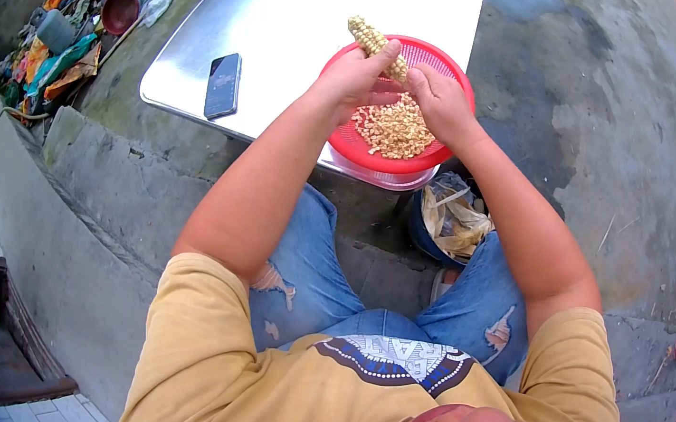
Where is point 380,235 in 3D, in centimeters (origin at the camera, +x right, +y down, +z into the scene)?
(14.7, 8.5, 100.5)

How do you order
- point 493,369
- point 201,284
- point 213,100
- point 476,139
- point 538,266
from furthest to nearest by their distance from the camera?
point 213,100 → point 493,369 → point 476,139 → point 538,266 → point 201,284

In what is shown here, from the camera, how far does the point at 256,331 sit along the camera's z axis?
39.7 centimetres

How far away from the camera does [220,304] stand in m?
0.243

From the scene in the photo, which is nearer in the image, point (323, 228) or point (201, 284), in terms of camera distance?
point (201, 284)

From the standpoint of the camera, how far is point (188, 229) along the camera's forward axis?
29.2 cm

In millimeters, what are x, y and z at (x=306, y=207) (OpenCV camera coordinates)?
(-44, -5, 405)

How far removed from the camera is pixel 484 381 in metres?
0.231

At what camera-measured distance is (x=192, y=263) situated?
0.264 meters

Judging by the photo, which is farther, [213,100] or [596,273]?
[596,273]

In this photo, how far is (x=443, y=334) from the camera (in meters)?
0.414

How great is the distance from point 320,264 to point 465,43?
554mm

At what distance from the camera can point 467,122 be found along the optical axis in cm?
31.6

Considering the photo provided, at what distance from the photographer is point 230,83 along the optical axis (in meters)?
0.545

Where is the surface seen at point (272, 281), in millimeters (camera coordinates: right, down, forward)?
(-87, 94, 376)

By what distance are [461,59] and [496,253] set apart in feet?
1.359

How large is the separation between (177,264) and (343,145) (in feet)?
0.932

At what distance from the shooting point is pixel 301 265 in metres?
0.391

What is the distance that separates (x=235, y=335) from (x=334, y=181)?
839 mm

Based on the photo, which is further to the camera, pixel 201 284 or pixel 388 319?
pixel 388 319

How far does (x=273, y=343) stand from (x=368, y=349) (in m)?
0.188

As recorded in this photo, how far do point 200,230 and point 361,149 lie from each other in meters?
0.311

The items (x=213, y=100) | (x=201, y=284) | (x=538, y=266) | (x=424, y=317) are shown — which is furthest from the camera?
(x=213, y=100)
